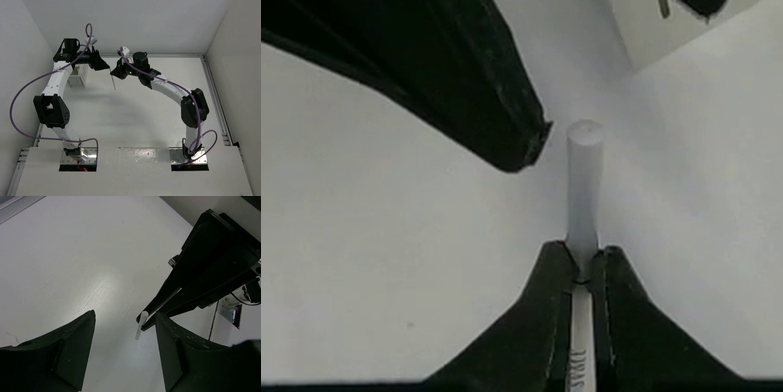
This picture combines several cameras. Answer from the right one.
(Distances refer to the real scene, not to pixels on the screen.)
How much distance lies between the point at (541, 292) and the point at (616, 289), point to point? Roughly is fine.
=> ~13 mm
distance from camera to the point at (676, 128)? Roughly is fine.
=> ~435 mm
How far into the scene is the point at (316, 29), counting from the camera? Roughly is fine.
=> ~117 mm
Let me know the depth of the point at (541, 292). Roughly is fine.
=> ~115 mm
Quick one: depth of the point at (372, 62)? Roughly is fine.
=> ~116 mm
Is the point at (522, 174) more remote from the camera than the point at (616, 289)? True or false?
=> true
